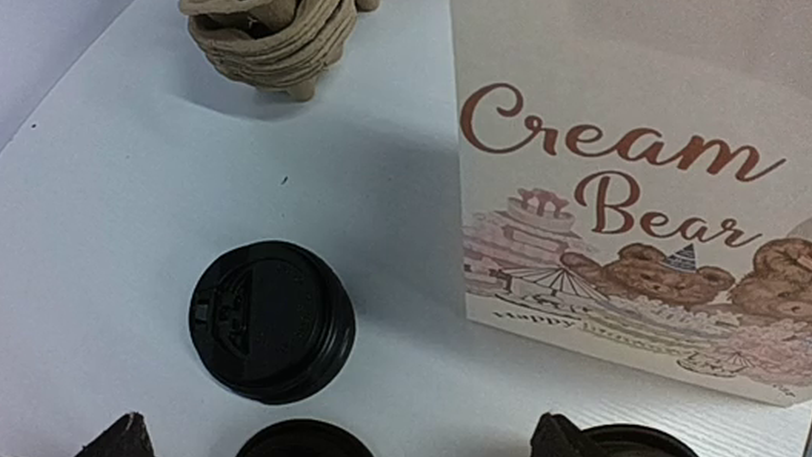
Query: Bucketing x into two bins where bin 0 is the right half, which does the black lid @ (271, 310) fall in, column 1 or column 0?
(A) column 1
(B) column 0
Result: (A) column 1
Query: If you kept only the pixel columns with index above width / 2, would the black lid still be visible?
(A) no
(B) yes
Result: (A) no
